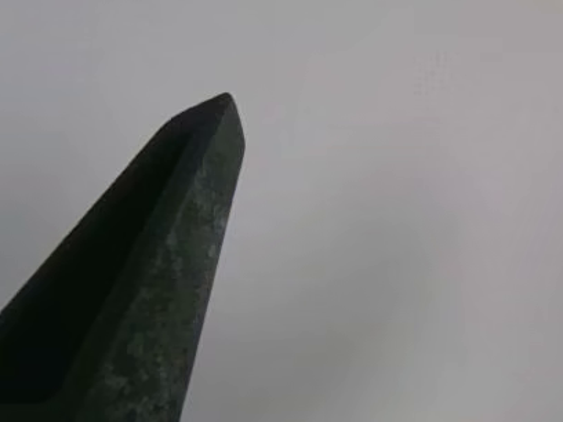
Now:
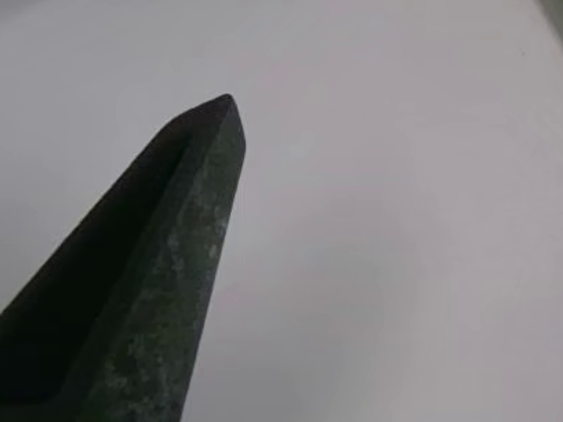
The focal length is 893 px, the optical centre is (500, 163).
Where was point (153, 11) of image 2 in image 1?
out of view
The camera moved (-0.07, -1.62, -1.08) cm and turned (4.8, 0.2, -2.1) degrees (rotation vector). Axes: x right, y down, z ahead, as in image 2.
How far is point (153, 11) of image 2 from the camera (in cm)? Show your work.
Match in image 1: out of view, so can't triangulate
Depth: about 32.3 cm
